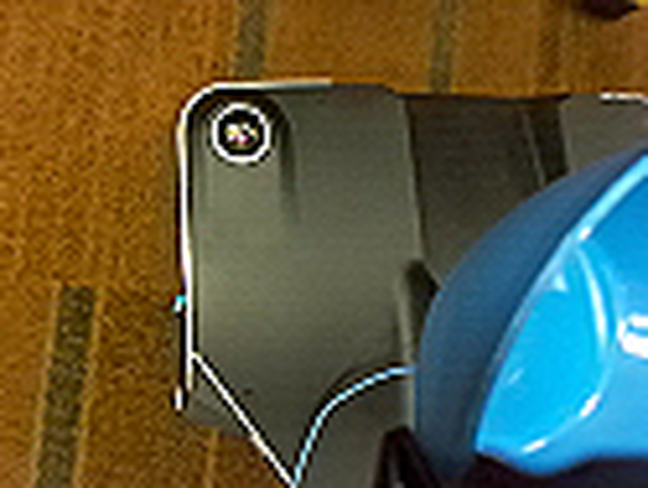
Distance between the brown wooden floor at 38,194 and the bright blue bowl at 624,314 please Answer: 70.5 centimeters
Which of the bright blue bowl at 624,314 and the brown wooden floor at 38,194 is at the greater distance from the camera? Answer: The brown wooden floor
Checking: how far is the spot at pixel 629,329 from my camera right now? Answer: 18.3 centimeters
Could you estimate how far the spot at pixel 69,49 is from the camera? Answer: 66.8 centimeters
Which has the larger distance to the camera, the spot at pixel 386,423 or the spot at pixel 448,70? Answer: The spot at pixel 448,70
depth from camera for the spot at pixel 38,381 Answer: 65.3 centimeters
Depth estimate for the spot at pixel 261,360, please. Answer: 42.1 centimeters
From this vantage point, how far off is the spot at pixel 266,59? Answer: 73.6 centimeters
